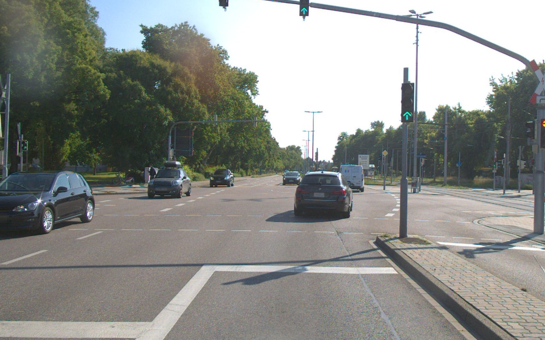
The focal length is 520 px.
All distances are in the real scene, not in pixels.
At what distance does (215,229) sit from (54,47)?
30.7 metres

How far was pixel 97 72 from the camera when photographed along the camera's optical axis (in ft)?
134

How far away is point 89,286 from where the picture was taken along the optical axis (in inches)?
269

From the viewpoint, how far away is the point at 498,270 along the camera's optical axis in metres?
8.11

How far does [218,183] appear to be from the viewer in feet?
162

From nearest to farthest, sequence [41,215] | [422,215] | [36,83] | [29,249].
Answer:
[29,249] < [41,215] < [422,215] < [36,83]

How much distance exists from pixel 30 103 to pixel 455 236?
131ft

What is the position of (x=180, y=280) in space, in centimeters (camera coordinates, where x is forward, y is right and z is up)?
(720, -125, -145)

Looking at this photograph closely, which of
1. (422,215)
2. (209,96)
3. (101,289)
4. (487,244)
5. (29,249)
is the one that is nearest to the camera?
(101,289)

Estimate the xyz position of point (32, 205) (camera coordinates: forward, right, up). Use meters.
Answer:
(12.29, -5.58, -0.78)

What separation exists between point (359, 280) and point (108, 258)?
171 inches

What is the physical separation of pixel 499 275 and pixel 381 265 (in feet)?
6.19

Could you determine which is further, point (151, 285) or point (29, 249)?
point (29, 249)

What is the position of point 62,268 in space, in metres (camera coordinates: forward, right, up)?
(8.09, -3.21, -1.44)

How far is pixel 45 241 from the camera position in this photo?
1101 centimetres

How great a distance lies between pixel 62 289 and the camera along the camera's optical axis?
21.8ft

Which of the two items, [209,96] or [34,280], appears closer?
[34,280]

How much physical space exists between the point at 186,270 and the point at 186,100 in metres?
40.4

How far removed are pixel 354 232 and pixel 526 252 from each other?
4.02 metres

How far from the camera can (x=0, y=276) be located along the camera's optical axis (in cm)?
744

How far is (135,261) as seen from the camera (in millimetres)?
8594

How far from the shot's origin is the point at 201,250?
388 inches

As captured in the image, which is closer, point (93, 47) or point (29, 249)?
point (29, 249)
